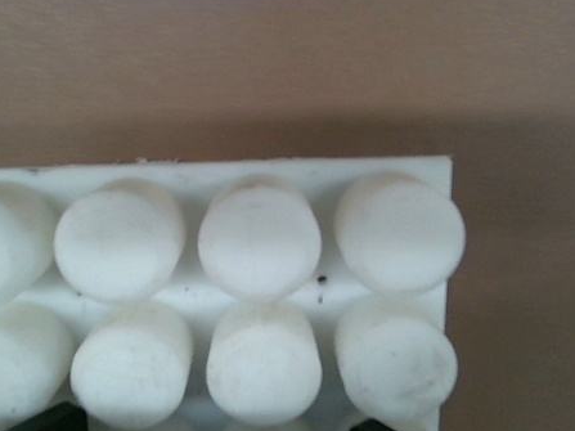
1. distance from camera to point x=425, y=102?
12.8 centimeters.
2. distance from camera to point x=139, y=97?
12.4 centimeters.
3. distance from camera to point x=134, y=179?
10.2 centimeters.
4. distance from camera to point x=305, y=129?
12.8 centimeters.
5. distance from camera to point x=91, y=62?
12.1 centimeters.
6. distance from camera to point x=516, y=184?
13.5 centimeters.
